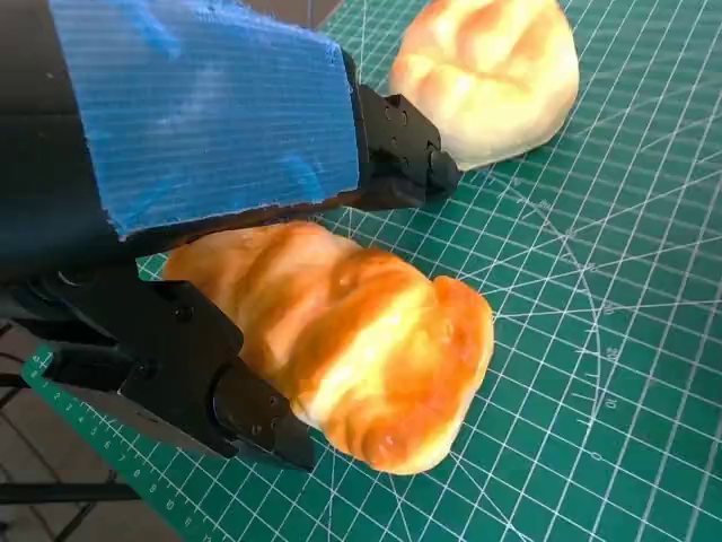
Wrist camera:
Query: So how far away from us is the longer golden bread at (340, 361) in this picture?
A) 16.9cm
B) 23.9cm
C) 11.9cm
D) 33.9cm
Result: C)
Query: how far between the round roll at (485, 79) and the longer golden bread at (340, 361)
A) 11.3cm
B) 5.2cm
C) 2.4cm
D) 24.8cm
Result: A)
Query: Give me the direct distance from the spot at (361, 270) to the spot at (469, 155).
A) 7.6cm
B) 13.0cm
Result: A)
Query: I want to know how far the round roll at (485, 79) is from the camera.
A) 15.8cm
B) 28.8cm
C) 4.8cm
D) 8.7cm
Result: A)
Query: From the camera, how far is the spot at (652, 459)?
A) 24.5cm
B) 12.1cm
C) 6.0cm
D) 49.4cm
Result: B)
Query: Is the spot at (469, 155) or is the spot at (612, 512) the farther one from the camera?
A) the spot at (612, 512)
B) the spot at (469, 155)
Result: B)
